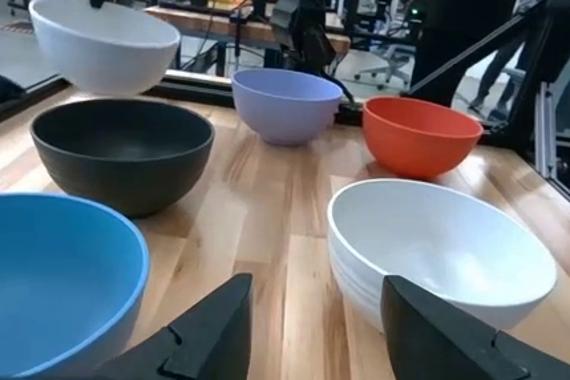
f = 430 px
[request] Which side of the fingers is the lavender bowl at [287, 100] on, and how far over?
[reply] 10 millimetres to the left.
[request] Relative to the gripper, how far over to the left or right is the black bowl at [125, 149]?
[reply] 170 millimetres to the left.
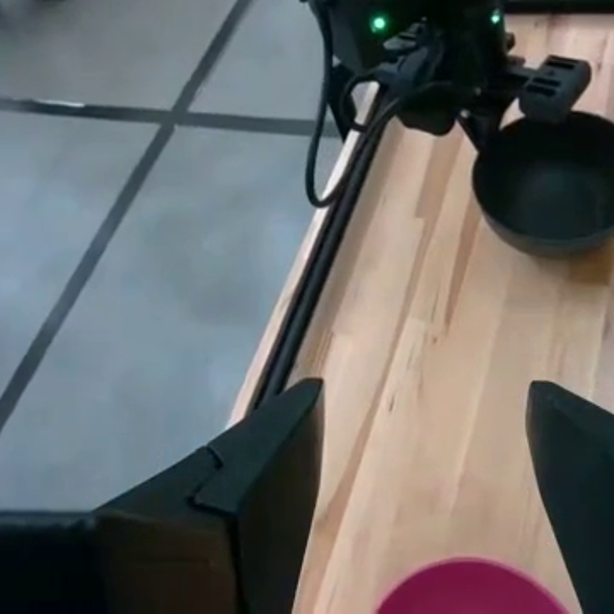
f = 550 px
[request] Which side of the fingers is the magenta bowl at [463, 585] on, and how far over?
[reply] 40 millimetres to the right.
